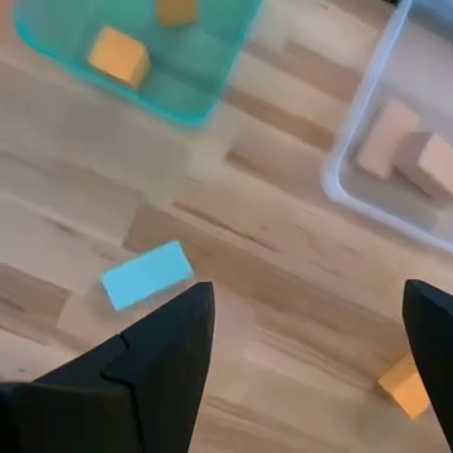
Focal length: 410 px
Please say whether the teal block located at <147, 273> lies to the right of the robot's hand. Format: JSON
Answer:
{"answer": false}
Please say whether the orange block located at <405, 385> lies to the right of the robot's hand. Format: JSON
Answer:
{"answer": true}
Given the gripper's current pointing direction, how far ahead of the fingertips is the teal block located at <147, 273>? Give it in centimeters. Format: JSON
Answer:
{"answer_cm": 17.4}
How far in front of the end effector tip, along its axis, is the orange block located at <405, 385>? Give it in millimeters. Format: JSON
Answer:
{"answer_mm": 158}
